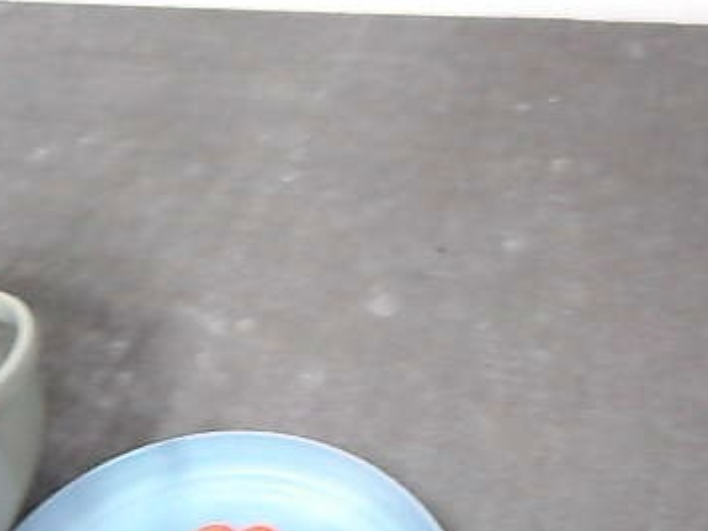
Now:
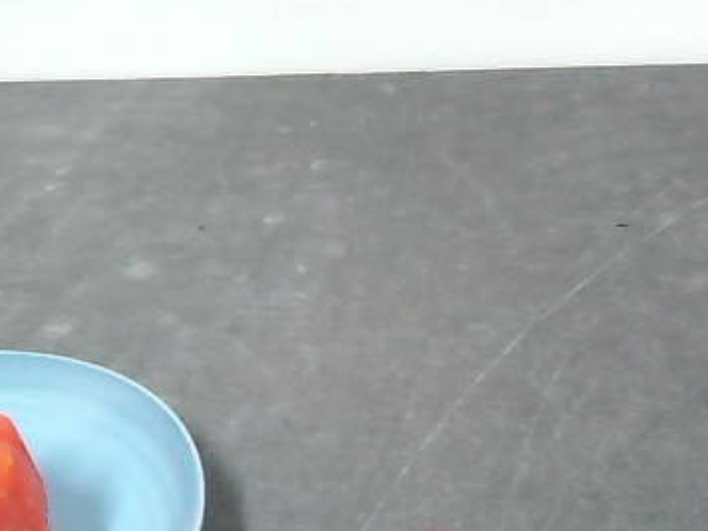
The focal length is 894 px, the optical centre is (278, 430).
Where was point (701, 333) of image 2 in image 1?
out of view
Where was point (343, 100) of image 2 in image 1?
[584, 63]
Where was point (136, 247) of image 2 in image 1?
[377, 272]
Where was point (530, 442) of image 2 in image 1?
out of view
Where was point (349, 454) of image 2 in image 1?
out of view
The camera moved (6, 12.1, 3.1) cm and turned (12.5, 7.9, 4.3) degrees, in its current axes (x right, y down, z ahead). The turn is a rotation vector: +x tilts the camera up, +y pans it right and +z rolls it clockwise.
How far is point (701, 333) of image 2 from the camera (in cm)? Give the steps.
In image 1: out of view, so can't triangulate
Estimated depth ~ 38.4 cm
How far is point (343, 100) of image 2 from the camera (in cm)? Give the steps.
In image 1: (584, 63)
Lens distortion: small
Without the rotation = (584, 63) rotated by (-12.5, -7.9, -4.3) degrees = (419, 268)
Shift in y = 268 - 100 = 168 px
Pixels from centre = 268 - 430 = -162 px
Depth = (focal length * move down - pixels from centre * move ahead) / shift = (894 * 12.1 - (-162) * 3.1) / 168 = (10817.4 - (-502.2)) / 168 = 11319.6 / 168 = 67.4 cm
